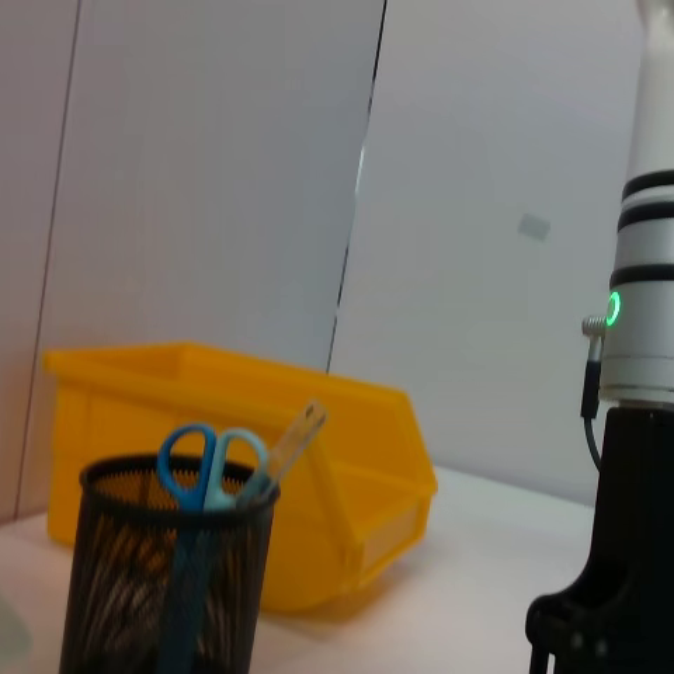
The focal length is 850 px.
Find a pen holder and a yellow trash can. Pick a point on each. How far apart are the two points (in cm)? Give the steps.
Pen holder: pixel (164, 579), depth ≈ 33.9 cm
Yellow trash can: pixel (389, 487), depth ≈ 57.8 cm
Difference across the image ≈ 7.8 cm
Depth difference = 57.8 - 33.9 = 23.9 cm
Straight-line distance = √(difference across the image² + depth difference²) = √(7.8² + 23.9²) = 25.1 cm
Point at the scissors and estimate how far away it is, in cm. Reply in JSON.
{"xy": [205, 497], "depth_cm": 38.2}
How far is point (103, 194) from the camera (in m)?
0.581
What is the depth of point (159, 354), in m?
0.606
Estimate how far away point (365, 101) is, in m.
0.895
